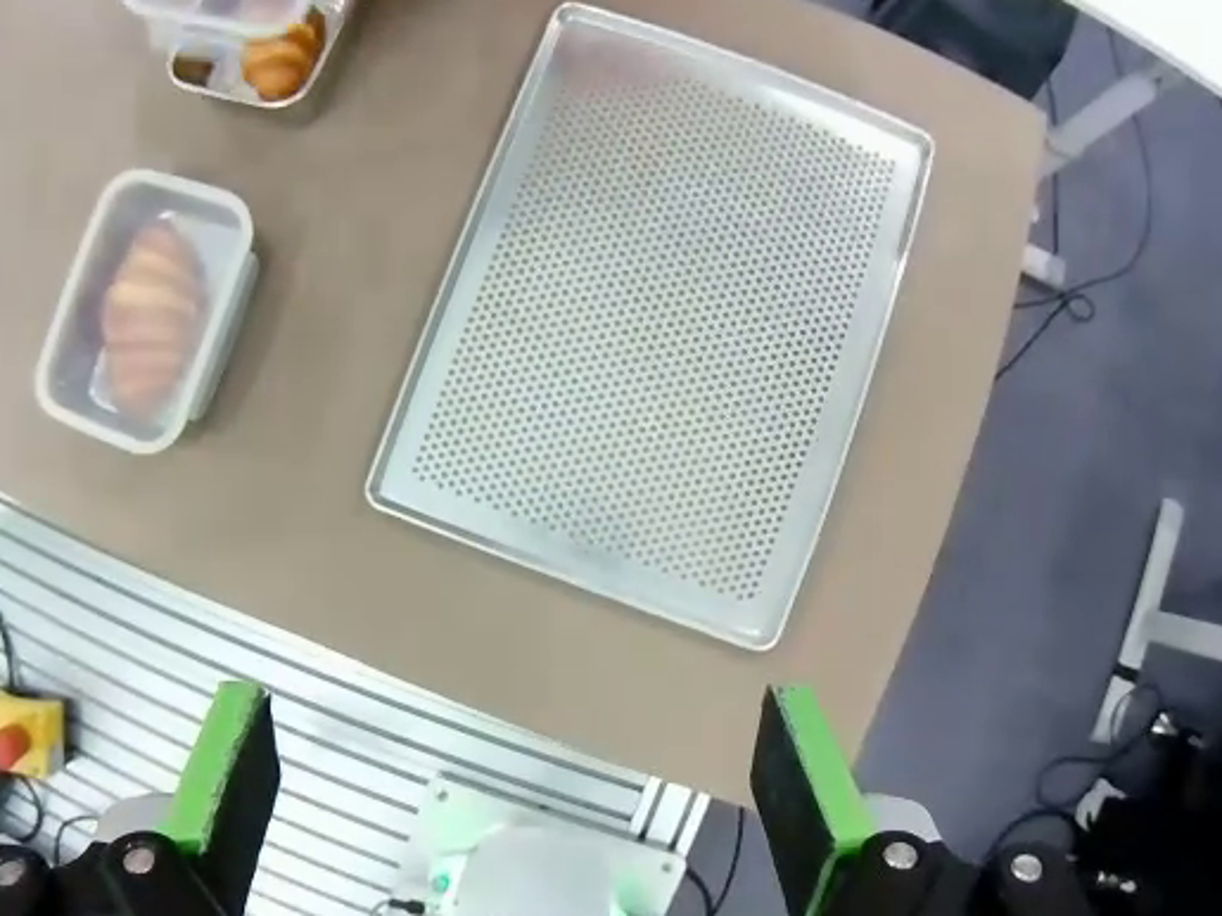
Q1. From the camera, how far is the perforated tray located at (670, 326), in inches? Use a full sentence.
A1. From where the picture was taken, the perforated tray located at (670, 326) is about 23.3in away.

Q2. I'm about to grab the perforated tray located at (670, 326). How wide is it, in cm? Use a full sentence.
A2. Width-wise, the perforated tray located at (670, 326) comes in at 31.1cm.

